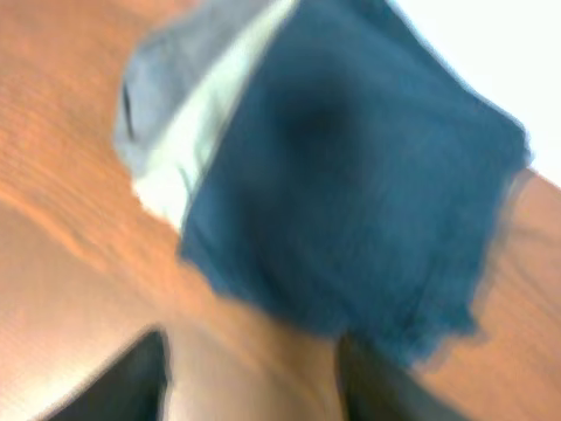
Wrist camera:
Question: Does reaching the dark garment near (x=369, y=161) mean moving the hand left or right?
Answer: Right

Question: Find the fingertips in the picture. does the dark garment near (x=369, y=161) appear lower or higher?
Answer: Higher

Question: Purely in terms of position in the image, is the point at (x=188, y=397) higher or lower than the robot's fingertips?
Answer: Lower

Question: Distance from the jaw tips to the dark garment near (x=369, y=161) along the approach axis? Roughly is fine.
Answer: 9 inches

